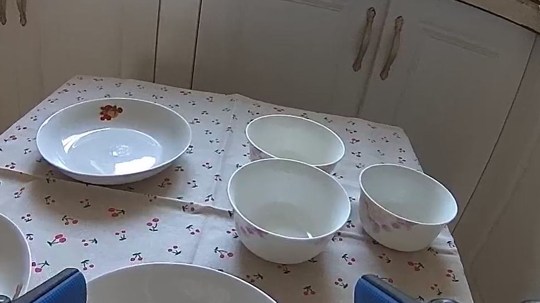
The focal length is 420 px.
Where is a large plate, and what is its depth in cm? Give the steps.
Location: (103, 140)
Endpoints: (37, 145), (190, 137)
Span in pixels = sqrt((190 - 37)**2 + (145 - 137)**2) = 153 px
True span ~ 17.5 cm
Depth = focal length * true span / span in pixels = 420 * 17.5 / 153 = 48.0 cm
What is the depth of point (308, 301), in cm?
32.8
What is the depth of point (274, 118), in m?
0.488
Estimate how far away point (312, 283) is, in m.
0.345
